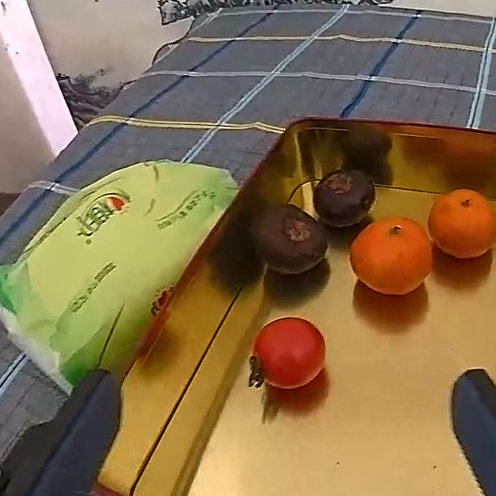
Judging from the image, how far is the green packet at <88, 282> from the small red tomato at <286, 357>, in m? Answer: approx 0.094 meters
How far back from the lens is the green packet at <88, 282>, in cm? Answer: The camera is 20.6 centimeters from the green packet at <88, 282>.
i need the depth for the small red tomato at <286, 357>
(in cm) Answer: Somewhere near 19.8 centimeters.
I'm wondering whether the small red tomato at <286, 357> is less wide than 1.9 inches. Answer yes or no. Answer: yes
